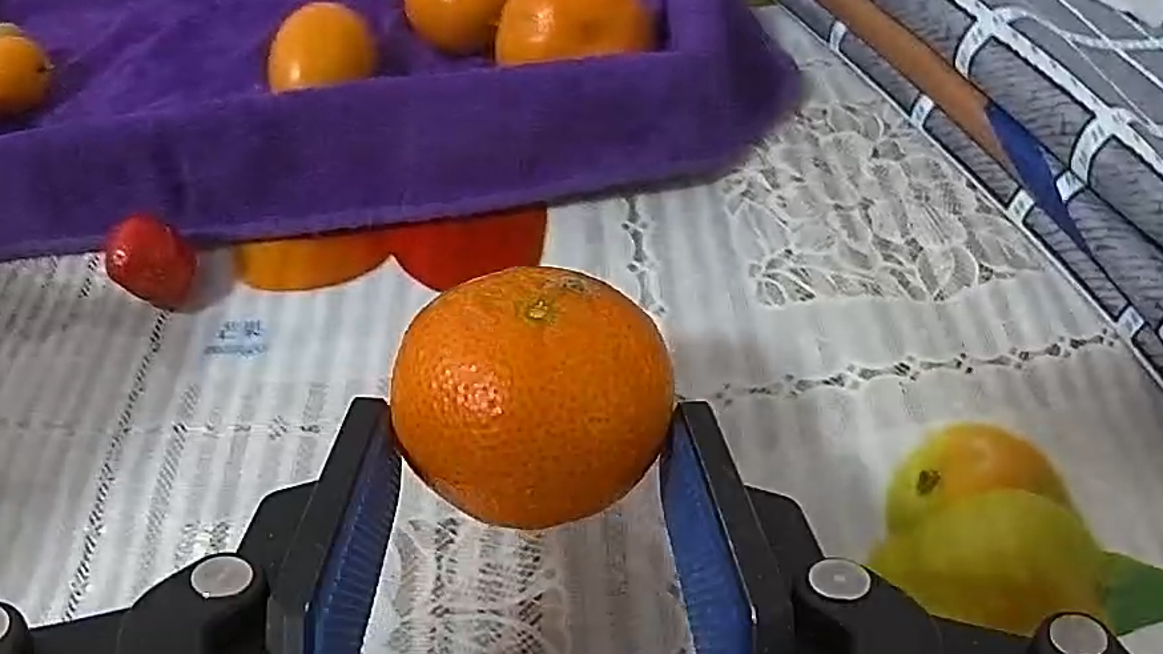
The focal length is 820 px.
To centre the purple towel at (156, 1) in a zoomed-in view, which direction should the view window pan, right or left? left
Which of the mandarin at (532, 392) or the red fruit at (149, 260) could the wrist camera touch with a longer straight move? the red fruit
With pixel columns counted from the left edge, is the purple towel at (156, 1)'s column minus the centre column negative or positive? negative
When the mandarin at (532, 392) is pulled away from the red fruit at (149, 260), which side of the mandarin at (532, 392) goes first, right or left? right
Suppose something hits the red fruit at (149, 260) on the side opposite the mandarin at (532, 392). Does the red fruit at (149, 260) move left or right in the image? right
